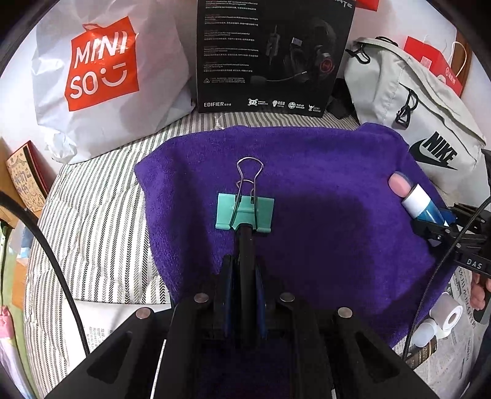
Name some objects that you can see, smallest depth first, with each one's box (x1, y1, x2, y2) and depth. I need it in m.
1. purple towel: [135, 124, 443, 345]; 0.144 m
2. pink round sponge: [389, 171, 413, 198]; 0.173 m

